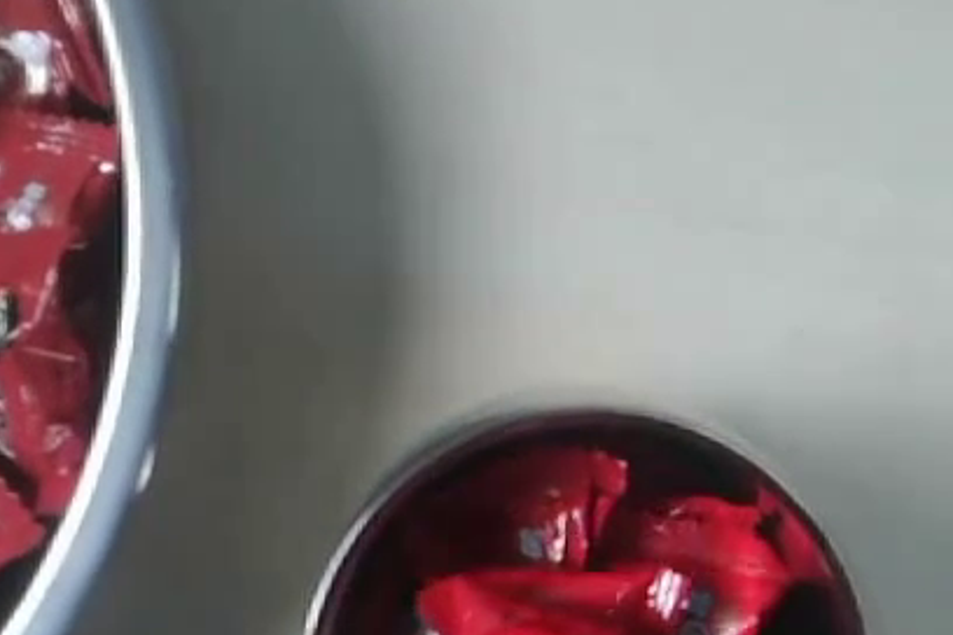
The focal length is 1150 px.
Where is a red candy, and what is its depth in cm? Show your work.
Pixel: (38, 173)
Edges: (9, 456), (46, 118)
Span in the image = √((46 - 9)² + (456 - 118)²) = 340 px
Real span ≈ 5.3 cm
Distance = focal length · real span / span in the image = 1150 · 5.3 / 340 = 17.9 cm
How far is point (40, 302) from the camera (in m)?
0.170
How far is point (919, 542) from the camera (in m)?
0.211
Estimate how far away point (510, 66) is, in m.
0.203
